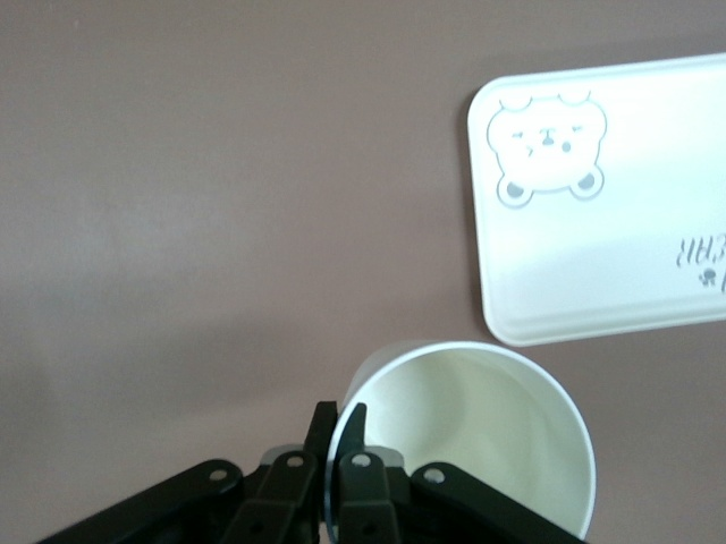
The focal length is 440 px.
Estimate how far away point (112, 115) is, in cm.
34.8
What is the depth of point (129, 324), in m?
0.370
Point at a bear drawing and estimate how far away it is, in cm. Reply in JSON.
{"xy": [546, 141], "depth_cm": 36.4}
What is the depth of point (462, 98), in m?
0.359
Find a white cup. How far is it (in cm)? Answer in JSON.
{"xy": [470, 405], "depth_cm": 19.9}
